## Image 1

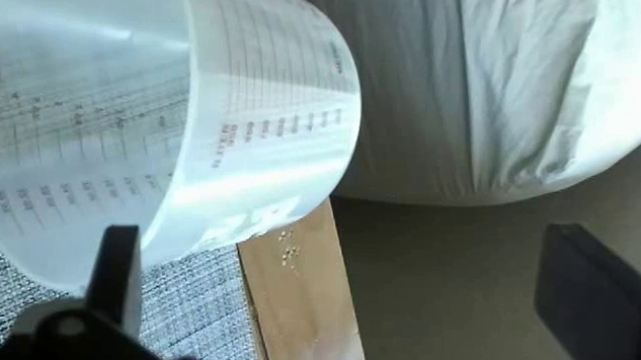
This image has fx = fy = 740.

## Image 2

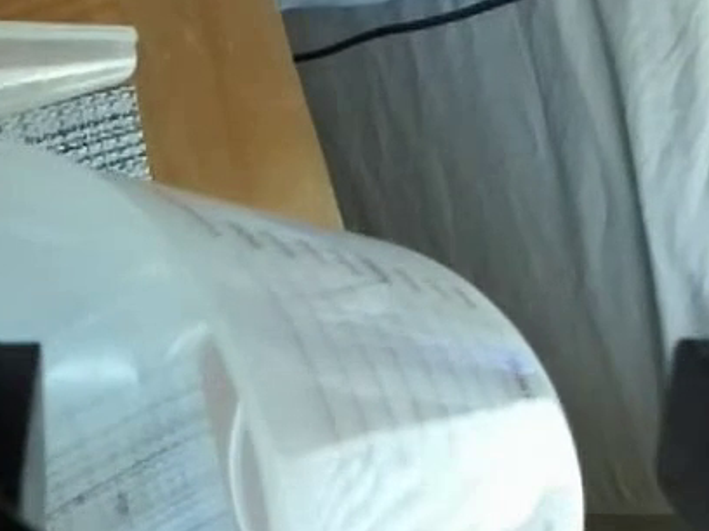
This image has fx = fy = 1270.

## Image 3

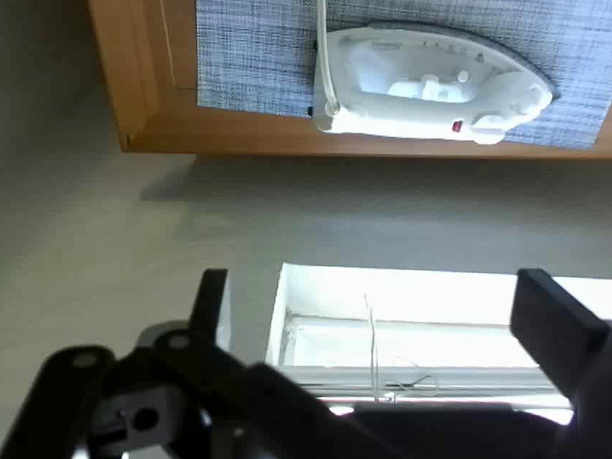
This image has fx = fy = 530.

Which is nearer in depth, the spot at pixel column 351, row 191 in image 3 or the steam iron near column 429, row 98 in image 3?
The nearer one is the steam iron near column 429, row 98 in image 3.
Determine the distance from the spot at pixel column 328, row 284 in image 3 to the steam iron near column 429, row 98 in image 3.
My estimate is 23.4 centimeters.
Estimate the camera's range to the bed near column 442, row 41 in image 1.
Somewhere near 65.3 centimeters.
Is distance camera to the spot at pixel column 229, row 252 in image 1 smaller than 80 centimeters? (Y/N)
Y
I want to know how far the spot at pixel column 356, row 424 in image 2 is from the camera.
I'd say 18.8 centimeters.
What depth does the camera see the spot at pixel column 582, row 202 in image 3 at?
It's roughly 68.4 centimeters from the lens.
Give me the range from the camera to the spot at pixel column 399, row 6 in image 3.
It's 54.0 centimeters away.
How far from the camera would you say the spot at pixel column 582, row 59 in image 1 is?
64.0 centimeters from the camera.
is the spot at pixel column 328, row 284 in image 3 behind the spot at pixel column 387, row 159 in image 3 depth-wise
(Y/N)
N
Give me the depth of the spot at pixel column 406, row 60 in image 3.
I'd estimate 52.3 centimeters.
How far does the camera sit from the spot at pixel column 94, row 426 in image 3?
Estimated at 9.7 centimeters.
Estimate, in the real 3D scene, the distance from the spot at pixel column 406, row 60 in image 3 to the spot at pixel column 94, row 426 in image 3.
I get 49.2 centimeters.
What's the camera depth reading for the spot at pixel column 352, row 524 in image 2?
Looks like 18.5 centimeters.
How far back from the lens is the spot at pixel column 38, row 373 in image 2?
About 14.4 centimeters.
